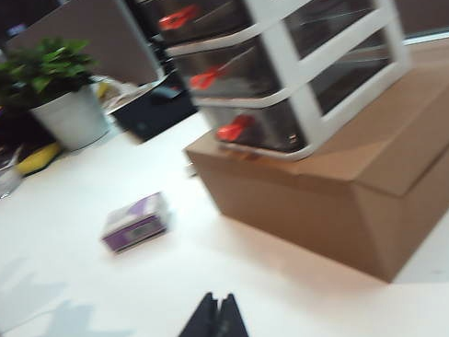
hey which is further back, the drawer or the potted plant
potted plant
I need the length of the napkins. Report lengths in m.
0.083
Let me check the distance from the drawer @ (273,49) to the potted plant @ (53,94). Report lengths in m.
0.811
